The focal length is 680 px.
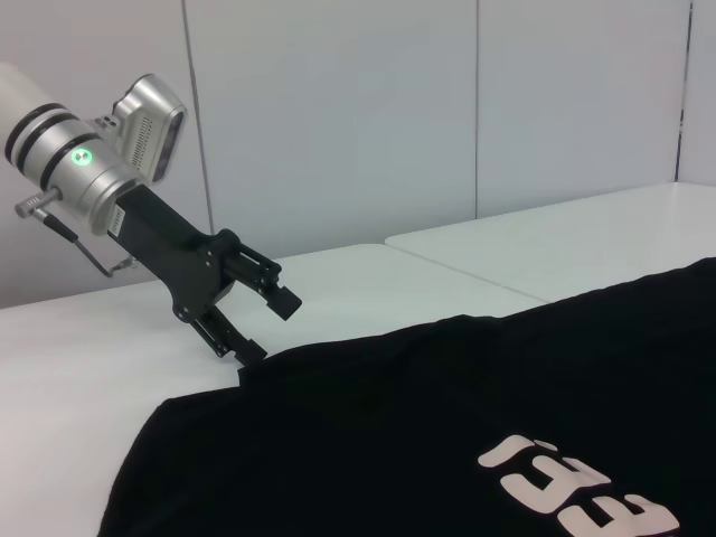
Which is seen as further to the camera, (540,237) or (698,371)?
(540,237)

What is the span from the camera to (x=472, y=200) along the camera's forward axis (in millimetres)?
993

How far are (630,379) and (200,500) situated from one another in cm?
29.8

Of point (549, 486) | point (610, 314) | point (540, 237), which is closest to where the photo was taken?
point (549, 486)

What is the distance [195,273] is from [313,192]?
405mm

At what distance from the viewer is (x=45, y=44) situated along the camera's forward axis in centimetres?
67.9

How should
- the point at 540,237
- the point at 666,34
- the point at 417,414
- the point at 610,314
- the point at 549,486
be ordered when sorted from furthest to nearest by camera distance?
1. the point at 666,34
2. the point at 540,237
3. the point at 610,314
4. the point at 417,414
5. the point at 549,486

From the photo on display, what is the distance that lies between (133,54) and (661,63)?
816 mm

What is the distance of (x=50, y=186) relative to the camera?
47.8 centimetres

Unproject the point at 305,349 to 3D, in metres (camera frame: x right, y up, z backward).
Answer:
(-0.047, -0.063, -0.536)

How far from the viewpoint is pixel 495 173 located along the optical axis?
0.998 m

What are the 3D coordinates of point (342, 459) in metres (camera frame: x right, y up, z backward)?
(-0.013, -0.107, -0.382)

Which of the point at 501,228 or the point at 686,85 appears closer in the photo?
the point at 501,228

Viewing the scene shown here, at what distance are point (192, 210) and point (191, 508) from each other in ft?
1.660

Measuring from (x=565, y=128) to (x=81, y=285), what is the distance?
72.0cm

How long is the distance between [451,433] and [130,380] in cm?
24.6

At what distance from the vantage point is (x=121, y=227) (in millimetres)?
481

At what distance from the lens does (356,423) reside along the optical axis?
419mm

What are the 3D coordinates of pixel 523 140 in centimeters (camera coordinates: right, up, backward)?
(23.3, 19.2, -100.4)

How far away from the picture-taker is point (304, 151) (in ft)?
2.769

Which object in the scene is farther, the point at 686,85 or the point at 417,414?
the point at 686,85

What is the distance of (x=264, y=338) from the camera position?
1.877ft

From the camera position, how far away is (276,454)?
389 millimetres
